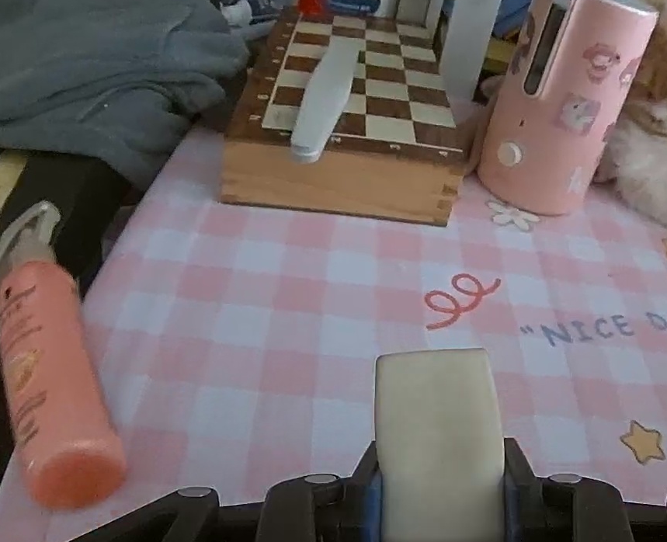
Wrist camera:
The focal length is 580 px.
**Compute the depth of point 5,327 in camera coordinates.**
About 225 mm.

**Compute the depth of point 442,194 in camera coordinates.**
About 350 mm.

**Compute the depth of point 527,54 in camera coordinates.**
About 340 mm.

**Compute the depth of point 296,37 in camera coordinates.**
About 466 mm.

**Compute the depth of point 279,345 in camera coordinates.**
About 280 mm.

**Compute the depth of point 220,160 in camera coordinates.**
About 395 mm.

